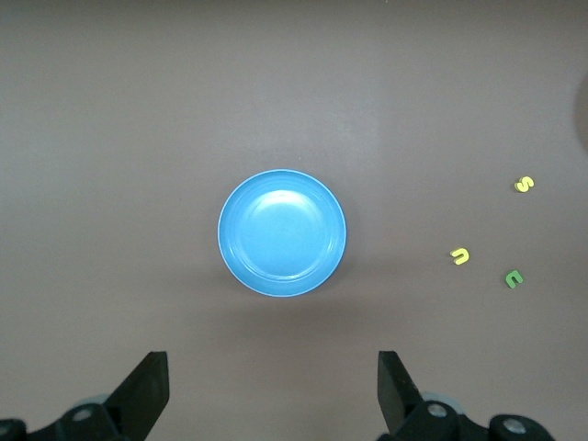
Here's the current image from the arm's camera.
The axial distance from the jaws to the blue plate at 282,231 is 0.41 meters.
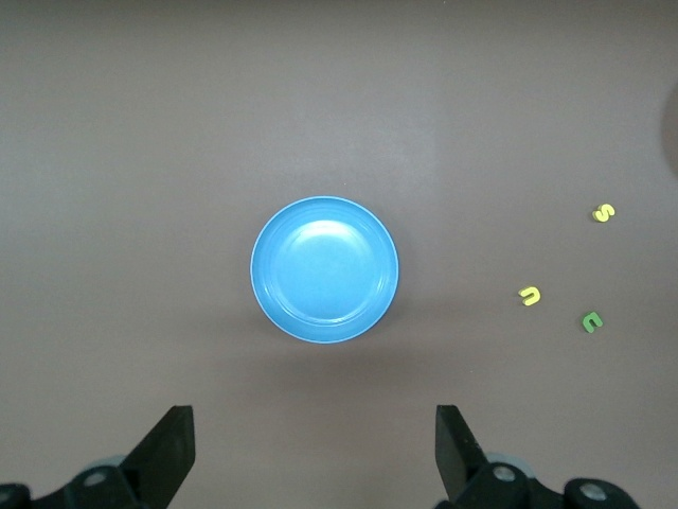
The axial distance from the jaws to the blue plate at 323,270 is 0.41 meters.
